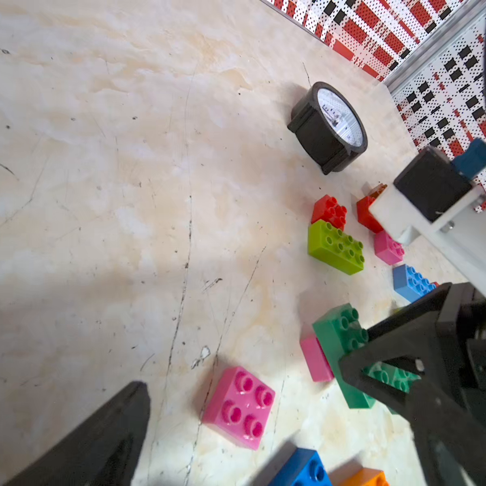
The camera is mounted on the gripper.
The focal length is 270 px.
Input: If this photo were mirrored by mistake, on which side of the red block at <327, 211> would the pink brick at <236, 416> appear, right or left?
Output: right
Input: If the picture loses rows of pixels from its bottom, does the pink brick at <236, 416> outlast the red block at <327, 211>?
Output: no
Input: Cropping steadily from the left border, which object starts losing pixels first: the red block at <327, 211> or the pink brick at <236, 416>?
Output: the pink brick
